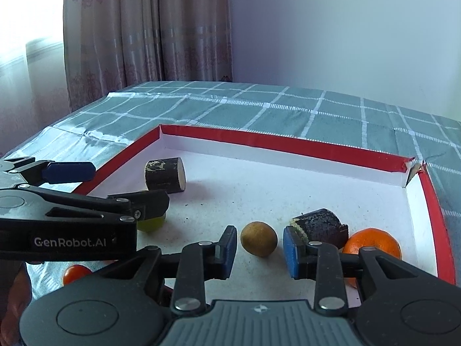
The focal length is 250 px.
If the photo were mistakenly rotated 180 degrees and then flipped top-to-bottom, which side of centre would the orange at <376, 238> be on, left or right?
Left.
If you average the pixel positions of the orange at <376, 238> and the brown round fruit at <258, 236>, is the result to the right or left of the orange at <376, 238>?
Left.
